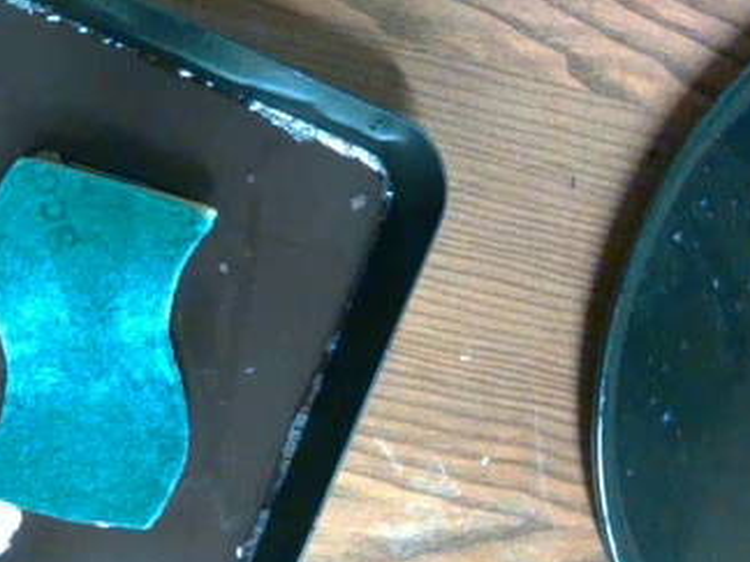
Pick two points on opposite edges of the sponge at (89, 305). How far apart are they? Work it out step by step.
True span ≈ 11.6 cm
Edges: (66, 519), (104, 176)
Apparent span = √((104 - 66)² + (519 - 176)²) = 345 px
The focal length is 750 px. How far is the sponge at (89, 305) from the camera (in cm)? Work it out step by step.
Depth = focal length × true span / apparent span = 750 × 11.6 / 345 = 25.2 cm
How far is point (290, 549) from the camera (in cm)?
28.6
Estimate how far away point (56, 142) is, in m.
0.27
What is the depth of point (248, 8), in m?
0.27
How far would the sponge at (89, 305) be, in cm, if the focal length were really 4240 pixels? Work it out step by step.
Depth = focal length × true span / apparent span = 4240 × 11.6 / 345 = 142.6 cm
